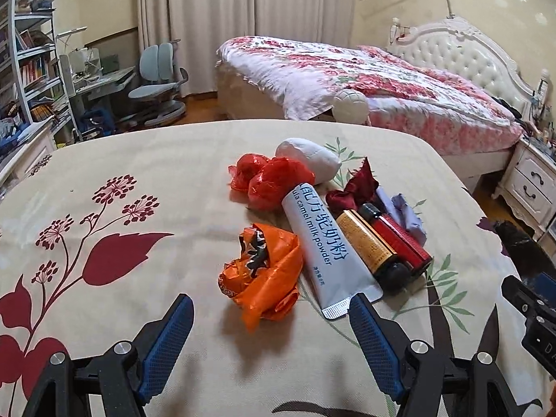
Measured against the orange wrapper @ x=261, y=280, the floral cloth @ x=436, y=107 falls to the right in the image.
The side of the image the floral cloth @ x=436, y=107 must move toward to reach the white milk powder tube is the left.
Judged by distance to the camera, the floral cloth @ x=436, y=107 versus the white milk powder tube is farther.
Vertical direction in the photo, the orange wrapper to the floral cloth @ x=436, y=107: up.
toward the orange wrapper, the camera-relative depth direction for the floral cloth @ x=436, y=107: closer
